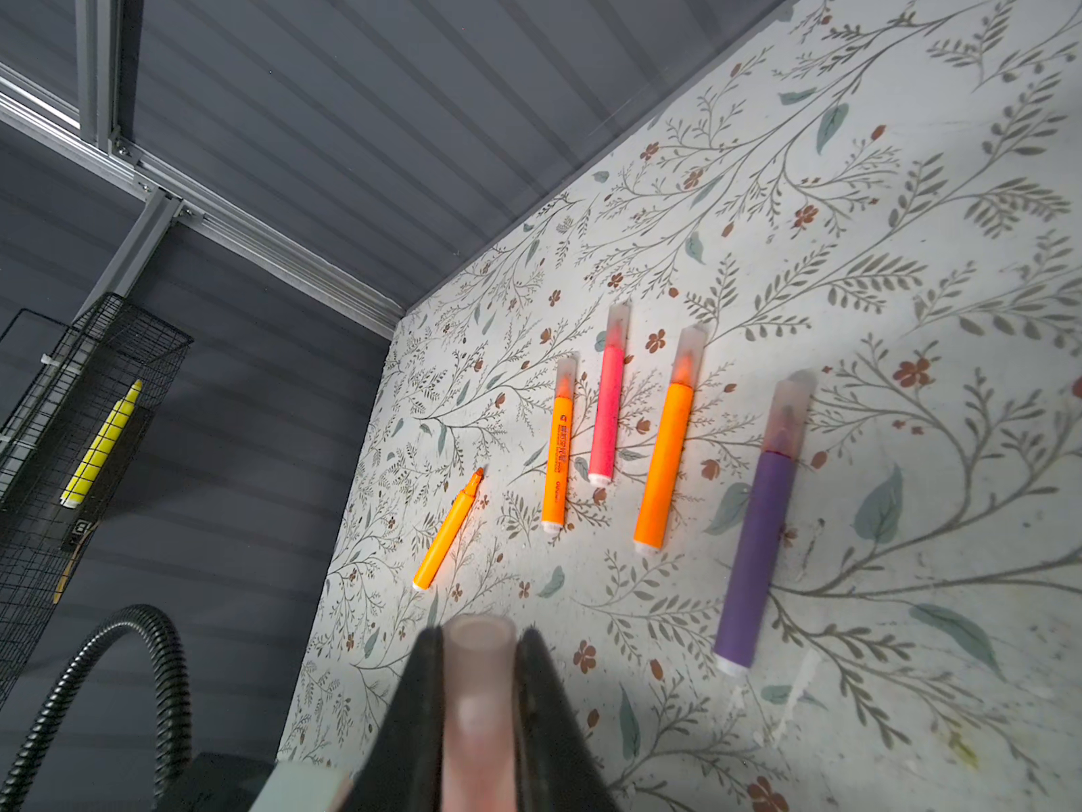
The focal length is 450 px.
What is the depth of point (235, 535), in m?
0.619
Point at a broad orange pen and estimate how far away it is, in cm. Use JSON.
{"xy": [665, 464], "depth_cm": 26.9}
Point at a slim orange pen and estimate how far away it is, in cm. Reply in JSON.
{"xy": [558, 457], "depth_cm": 34.2}
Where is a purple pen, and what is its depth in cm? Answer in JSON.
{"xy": [760, 549], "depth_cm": 21.3}
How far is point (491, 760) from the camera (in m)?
0.075
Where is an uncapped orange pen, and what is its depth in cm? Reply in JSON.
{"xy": [447, 538], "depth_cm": 42.0}
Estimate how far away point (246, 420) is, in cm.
66.4
